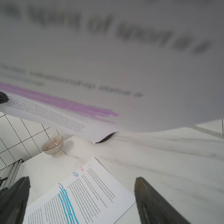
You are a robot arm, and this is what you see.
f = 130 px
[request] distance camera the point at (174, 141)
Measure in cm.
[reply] About 46.8 centimeters
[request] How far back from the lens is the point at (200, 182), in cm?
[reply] About 33.2 centimeters
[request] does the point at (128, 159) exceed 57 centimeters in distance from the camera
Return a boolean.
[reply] False
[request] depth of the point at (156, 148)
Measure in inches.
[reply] About 17.9 inches
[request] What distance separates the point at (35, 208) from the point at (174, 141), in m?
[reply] About 0.491 meters
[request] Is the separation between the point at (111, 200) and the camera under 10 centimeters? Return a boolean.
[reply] False
